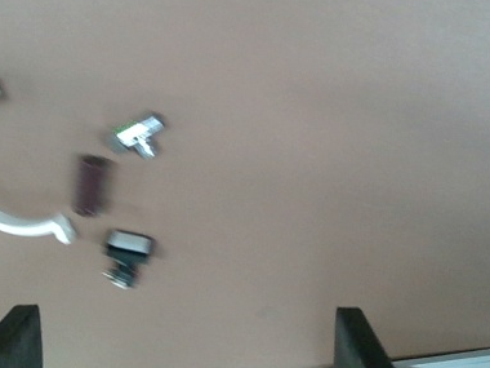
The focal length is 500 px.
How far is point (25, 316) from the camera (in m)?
0.142
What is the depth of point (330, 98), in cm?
52.3
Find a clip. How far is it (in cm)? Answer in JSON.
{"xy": [125, 255], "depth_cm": 53.9}
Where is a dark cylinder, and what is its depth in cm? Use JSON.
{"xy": [92, 184], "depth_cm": 52.5}
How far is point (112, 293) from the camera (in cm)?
59.0
